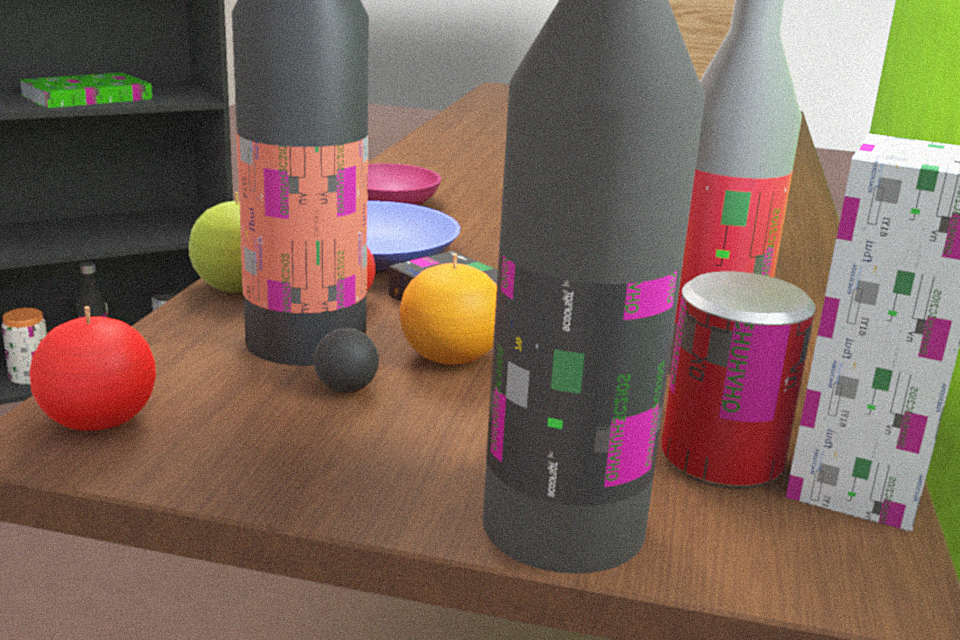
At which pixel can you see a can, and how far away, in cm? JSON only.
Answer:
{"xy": [736, 378], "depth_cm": 56.0}

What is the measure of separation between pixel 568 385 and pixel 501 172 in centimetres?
79.4

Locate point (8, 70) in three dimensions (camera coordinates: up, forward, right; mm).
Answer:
(532, 2173, -1006)

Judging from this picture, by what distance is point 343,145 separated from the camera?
0.665 meters

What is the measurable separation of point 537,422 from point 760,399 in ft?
0.499

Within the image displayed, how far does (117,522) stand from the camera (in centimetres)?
55.3

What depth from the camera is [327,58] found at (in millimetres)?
637

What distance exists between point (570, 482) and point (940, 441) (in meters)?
0.671

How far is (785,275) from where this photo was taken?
94.0 cm

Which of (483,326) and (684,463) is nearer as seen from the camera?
(684,463)

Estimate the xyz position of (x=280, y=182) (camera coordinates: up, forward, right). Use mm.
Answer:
(89, 662, -130)

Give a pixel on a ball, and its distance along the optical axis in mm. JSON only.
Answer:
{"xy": [346, 360], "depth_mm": 653}

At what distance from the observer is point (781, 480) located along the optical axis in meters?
0.602

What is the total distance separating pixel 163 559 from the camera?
66.76 inches

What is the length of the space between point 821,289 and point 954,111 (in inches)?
15.16

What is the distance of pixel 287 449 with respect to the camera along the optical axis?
1.988 ft

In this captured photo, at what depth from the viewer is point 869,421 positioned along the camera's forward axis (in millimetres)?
548

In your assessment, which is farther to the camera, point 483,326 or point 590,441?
point 483,326

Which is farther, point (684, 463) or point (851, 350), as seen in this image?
point (684, 463)
